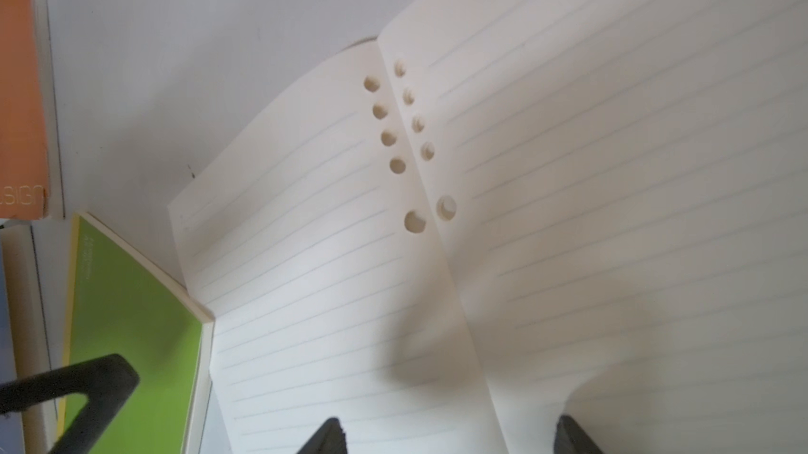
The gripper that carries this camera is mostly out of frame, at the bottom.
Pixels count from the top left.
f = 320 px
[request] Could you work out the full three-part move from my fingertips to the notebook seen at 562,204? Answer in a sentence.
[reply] Shift 36 mm right, 58 mm up and 31 mm forward.
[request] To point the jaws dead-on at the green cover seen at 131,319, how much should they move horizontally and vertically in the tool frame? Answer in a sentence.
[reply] The in-plane displacement from the gripper axis to the green cover seen at 131,319 amounts to 184 mm left and 27 mm down.
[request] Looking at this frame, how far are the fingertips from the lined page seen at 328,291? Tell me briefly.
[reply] About 69 mm straight-line.
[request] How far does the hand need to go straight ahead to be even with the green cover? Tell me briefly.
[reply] The green cover: 90 mm.
